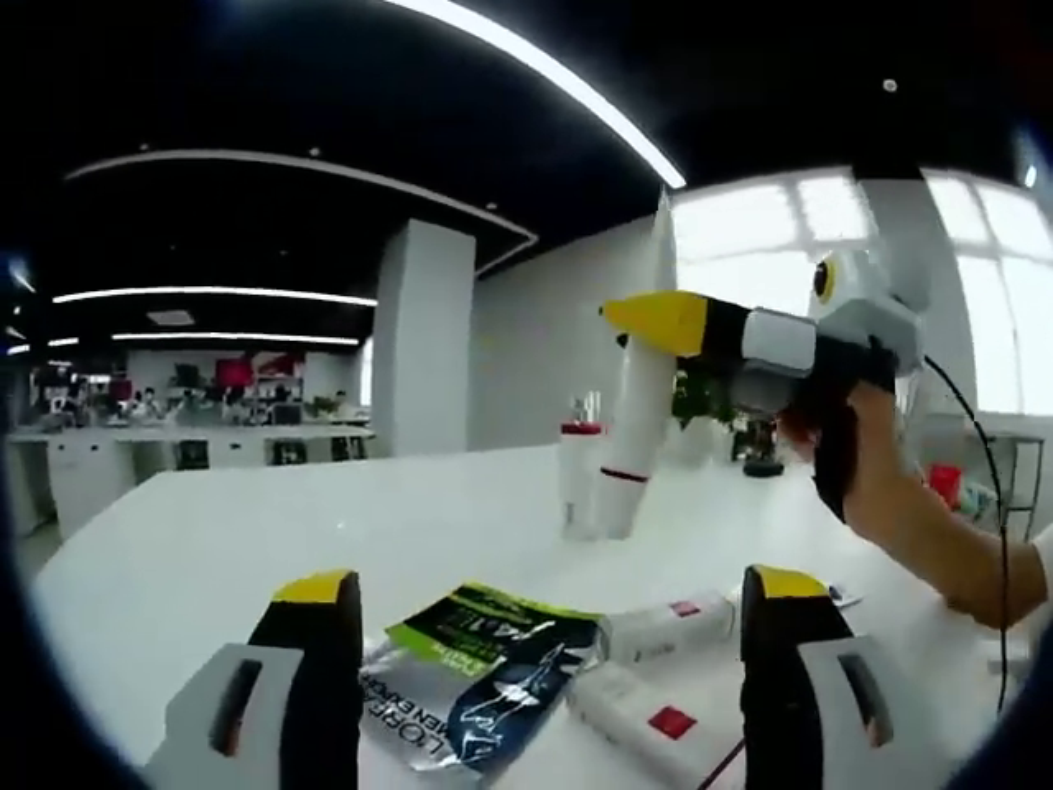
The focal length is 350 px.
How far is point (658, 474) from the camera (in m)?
0.741
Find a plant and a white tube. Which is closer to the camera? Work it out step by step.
Plant: pixel (700, 394), depth: about 91.3 cm
White tube: pixel (649, 369), depth: about 16.0 cm
Comparison: 16.0 < 91.3
Answer: white tube
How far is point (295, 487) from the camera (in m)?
0.517
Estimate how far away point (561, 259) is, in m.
3.190
